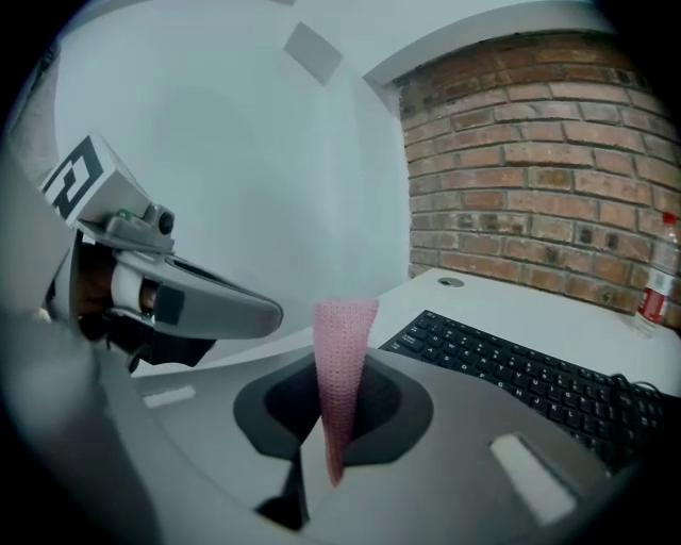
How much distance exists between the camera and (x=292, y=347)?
0.203 meters

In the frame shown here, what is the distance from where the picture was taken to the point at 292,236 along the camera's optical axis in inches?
14.23

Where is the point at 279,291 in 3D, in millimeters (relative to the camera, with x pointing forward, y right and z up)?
(369, -147, -59)

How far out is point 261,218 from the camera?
1.054ft

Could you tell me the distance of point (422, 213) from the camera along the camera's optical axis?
1.571 feet

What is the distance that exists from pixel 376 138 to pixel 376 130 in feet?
0.107

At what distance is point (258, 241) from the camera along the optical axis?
12.84 inches

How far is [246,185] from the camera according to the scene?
0.295 m

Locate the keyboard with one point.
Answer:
(520, 373)

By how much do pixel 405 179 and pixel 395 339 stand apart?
0.522 meters

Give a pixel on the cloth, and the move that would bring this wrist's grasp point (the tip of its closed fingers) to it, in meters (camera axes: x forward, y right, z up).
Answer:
[346,330], offset (-0.036, 0.010, 0.024)

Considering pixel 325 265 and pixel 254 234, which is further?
pixel 325 265

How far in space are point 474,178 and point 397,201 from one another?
0.243m

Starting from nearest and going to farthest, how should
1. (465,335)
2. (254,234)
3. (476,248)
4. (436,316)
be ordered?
1. (465,335)
2. (436,316)
3. (254,234)
4. (476,248)

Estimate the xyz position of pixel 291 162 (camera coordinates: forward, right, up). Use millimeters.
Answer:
(327, -115, 242)

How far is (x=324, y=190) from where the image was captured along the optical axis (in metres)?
0.376

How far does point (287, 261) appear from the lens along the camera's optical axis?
36.7 centimetres

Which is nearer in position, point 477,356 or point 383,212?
point 477,356

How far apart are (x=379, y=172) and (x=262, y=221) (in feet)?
1.195
